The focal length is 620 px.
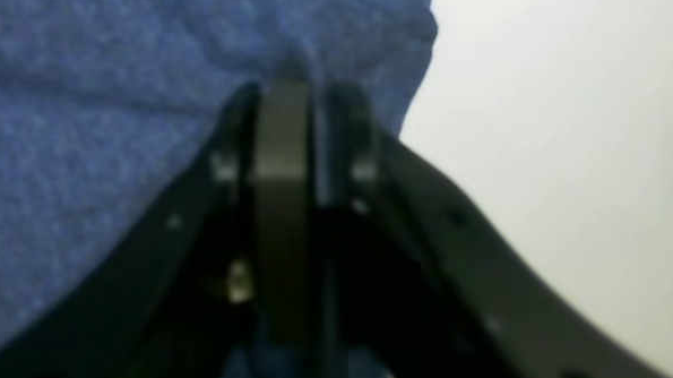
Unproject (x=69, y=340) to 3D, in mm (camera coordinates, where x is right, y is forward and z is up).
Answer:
(-27, 64, -15)

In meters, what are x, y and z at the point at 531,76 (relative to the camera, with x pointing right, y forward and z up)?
(0.042, 0.133, 0.025)

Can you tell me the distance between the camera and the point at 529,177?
0.450 ft

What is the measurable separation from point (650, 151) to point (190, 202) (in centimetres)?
10.7

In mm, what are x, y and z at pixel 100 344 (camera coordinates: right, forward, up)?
(-24, 64, -16)

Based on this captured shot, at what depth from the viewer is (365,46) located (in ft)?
0.38

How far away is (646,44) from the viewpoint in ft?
0.44

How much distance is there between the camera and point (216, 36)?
0.391ft

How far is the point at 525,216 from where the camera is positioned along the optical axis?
0.455 ft

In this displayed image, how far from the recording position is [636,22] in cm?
13.4

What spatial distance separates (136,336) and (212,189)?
0.03 m

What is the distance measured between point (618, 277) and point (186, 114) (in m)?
0.10

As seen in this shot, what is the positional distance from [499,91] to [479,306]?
2.91 inches

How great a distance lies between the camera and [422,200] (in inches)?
3.49

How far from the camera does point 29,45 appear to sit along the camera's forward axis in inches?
4.66

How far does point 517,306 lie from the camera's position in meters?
0.07
